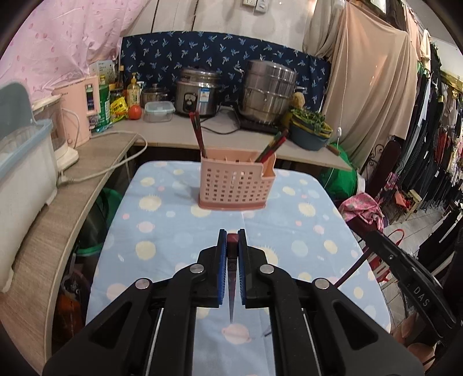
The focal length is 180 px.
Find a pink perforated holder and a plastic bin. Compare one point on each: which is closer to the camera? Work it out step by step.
Pink perforated holder: pixel (233, 183), depth ~ 41.5 cm
Plastic bin: pixel (156, 111), depth ~ 71.9 cm
Comparison: 41.5 < 71.9
Answer: pink perforated holder
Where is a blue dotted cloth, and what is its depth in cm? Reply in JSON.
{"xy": [159, 230], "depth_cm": 37.5}
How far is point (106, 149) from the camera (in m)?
0.471
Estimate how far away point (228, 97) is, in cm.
111.6
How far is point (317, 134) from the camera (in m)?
0.750
